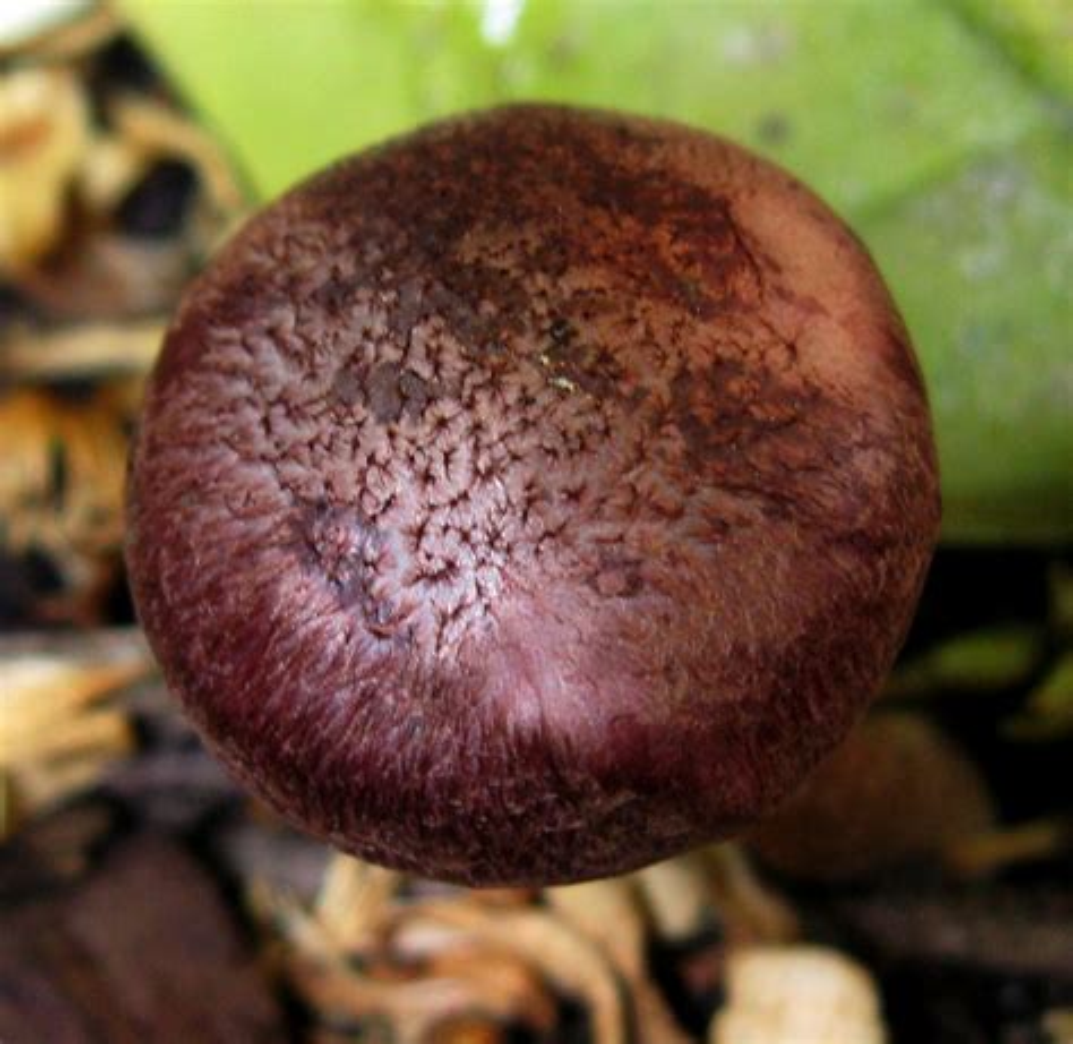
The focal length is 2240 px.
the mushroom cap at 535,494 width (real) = 4.4 cm
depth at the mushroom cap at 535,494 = 11.8 cm
